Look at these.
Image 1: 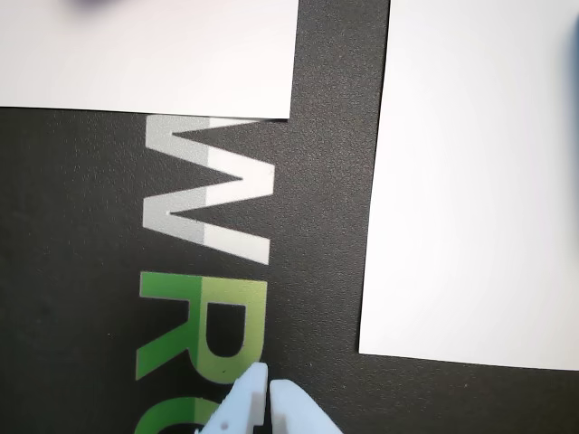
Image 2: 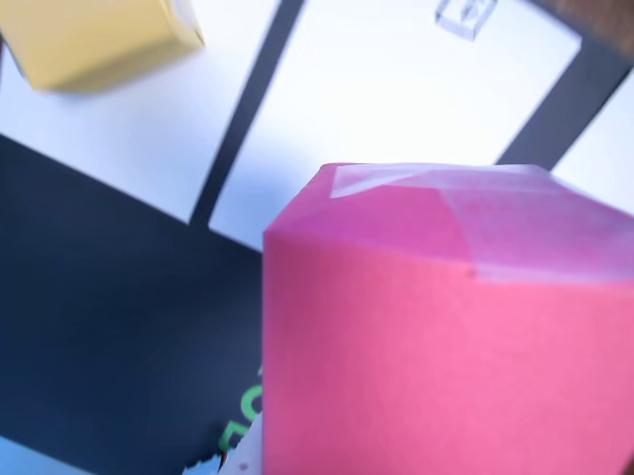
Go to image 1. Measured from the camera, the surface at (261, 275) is 11.4 centimetres away.
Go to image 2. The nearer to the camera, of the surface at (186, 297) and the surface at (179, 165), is the surface at (179, 165).
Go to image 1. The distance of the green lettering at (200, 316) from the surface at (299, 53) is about 10.0 centimetres.
